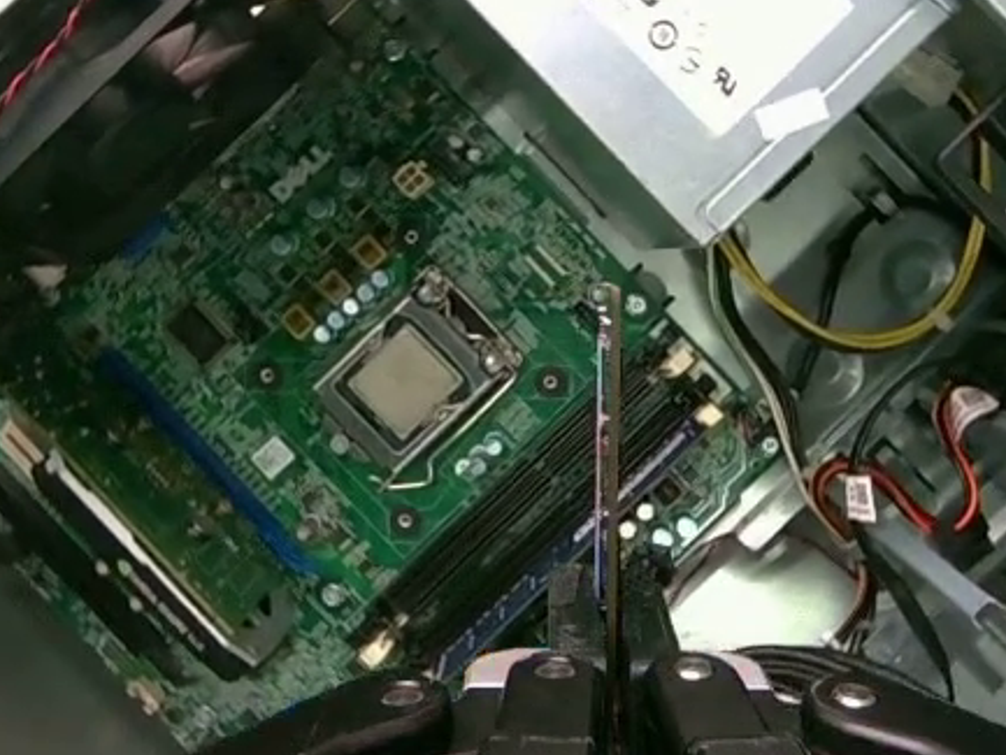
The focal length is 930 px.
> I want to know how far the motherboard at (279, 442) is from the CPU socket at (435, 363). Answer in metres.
Looks like 0.066 m.
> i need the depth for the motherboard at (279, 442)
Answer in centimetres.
Somewhere near 34.4 cm.
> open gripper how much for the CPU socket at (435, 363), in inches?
About 2.6 in.
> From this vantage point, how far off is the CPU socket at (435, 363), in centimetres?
I'd say 34.0 cm.
